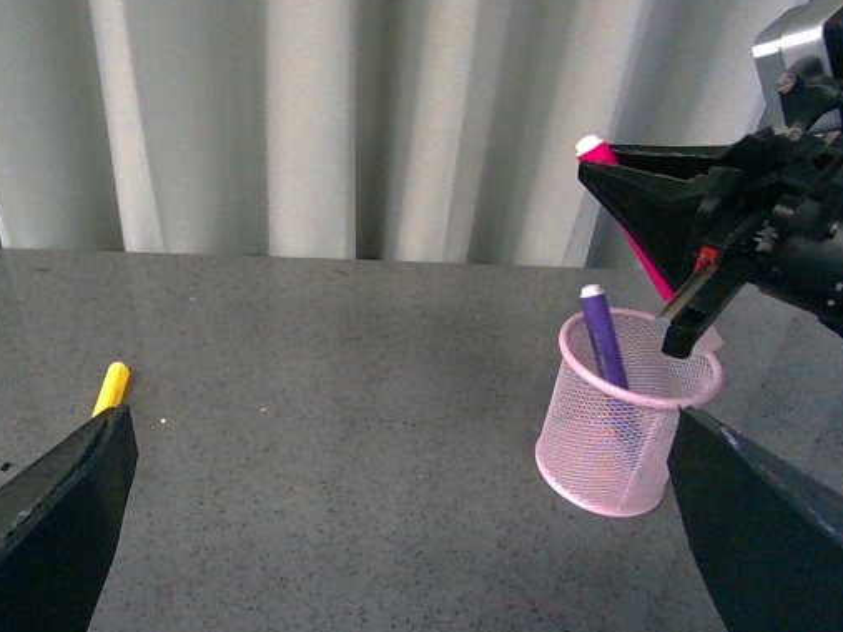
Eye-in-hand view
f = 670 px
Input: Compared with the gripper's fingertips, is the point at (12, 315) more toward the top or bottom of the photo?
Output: top
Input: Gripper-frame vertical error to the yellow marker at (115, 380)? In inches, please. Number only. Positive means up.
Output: -8.7
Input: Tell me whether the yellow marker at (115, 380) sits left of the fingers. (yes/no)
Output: yes
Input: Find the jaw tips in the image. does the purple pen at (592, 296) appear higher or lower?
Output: higher
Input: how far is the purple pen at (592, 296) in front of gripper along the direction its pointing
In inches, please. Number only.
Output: 10.1
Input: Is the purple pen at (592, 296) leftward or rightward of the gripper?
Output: right
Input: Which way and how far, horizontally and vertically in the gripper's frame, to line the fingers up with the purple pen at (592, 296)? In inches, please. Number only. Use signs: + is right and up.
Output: [5.6, -5.0]
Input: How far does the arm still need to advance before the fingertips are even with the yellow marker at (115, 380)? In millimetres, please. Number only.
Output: 304
